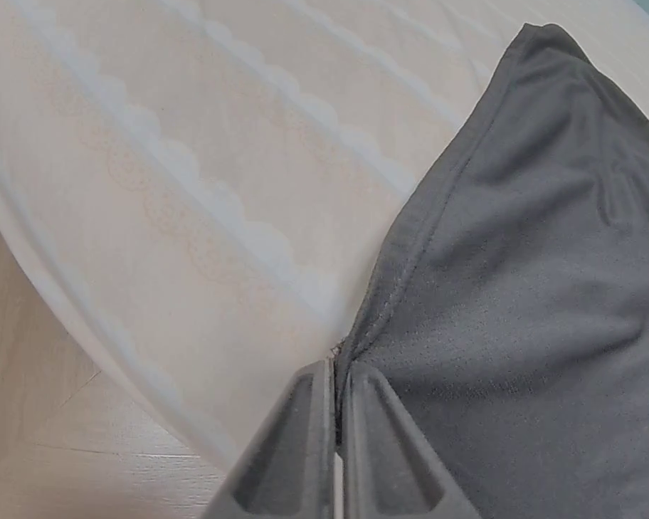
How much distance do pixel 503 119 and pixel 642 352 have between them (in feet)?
0.55

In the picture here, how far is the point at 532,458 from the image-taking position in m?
0.14

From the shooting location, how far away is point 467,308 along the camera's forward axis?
6.15 inches

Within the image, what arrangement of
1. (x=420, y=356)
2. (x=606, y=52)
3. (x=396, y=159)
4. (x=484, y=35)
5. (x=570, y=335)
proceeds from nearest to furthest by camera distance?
(x=420, y=356), (x=570, y=335), (x=396, y=159), (x=484, y=35), (x=606, y=52)

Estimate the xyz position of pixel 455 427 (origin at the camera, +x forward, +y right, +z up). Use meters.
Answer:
(0.139, 0.051, -0.068)

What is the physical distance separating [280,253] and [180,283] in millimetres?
43

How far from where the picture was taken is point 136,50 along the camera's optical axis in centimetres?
17.1

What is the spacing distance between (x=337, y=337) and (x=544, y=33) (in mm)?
330

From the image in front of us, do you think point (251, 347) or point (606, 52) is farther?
point (606, 52)

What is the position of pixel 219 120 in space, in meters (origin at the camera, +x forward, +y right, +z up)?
(0.171, -0.053, 0.068)

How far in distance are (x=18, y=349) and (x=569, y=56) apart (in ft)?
2.49

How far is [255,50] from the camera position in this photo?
7.68 inches

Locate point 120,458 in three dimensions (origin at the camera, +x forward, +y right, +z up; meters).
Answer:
(0.441, -0.268, -0.274)

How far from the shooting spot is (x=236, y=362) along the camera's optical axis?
0.472 feet

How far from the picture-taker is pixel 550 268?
0.583 feet

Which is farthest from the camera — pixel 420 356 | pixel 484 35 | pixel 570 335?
pixel 484 35

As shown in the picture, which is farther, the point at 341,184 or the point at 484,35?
the point at 484,35

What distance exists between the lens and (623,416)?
0.15 metres

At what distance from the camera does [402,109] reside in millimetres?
210

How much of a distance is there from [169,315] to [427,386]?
104 millimetres

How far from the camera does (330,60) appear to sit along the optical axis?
0.21 metres

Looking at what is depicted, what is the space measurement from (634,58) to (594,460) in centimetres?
62.8

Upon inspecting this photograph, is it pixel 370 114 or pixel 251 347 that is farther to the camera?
pixel 370 114
